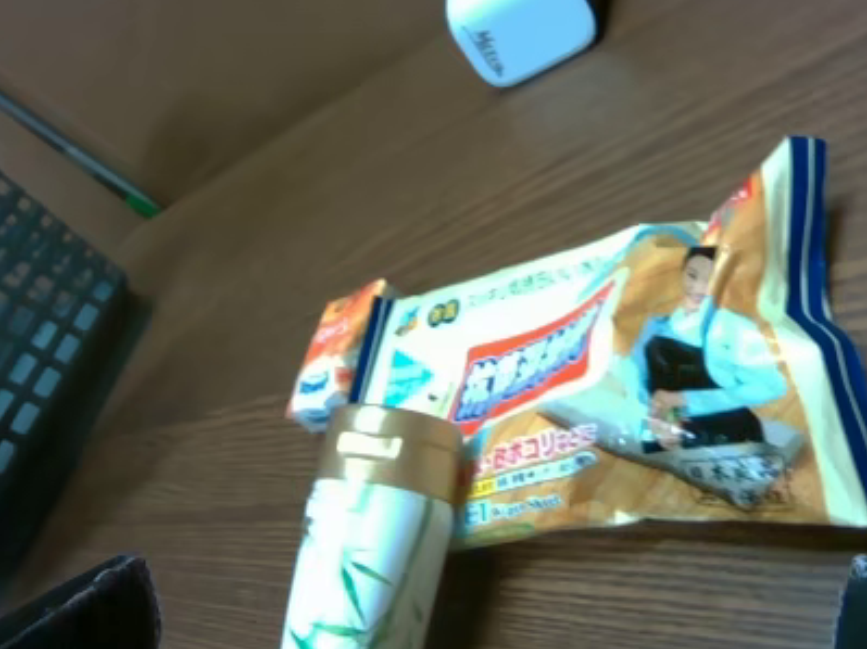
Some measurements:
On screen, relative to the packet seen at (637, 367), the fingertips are lower.
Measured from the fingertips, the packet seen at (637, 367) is 0.121 meters away.
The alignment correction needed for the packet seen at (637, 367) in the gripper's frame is 0.041 meters to the right and 0.023 meters down.
